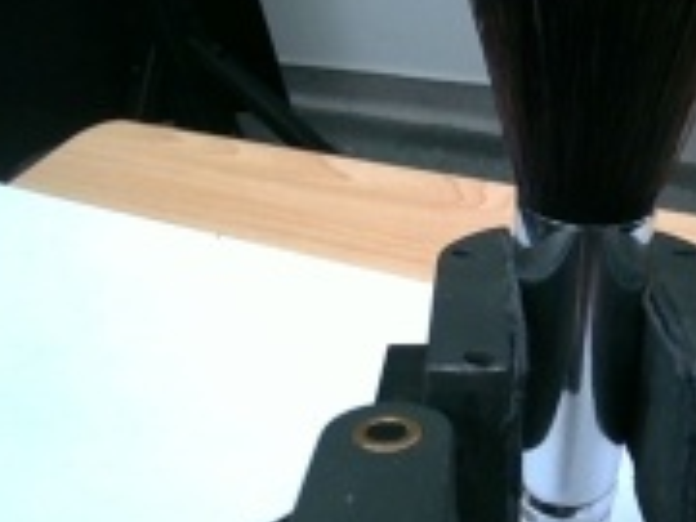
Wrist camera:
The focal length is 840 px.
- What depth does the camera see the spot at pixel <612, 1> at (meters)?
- Along the camera's viewing axis, the spot at pixel <612, 1> is 0.071 meters out.
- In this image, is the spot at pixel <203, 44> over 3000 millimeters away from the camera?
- No.
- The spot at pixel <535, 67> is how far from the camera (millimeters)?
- Seen from the camera, the spot at pixel <535, 67> lies at a depth of 78 millimeters.
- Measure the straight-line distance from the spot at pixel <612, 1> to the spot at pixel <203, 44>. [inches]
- The vector from the spot at pixel <612, 1> to the spot at pixel <203, 44> has a length of 58.3 inches.
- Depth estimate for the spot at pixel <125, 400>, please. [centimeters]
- The camera sees the spot at pixel <125, 400> at a depth of 34.1 centimeters.
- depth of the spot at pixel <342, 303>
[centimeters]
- In camera coordinates, the spot at pixel <342, 303> has a depth of 35.2 centimeters.
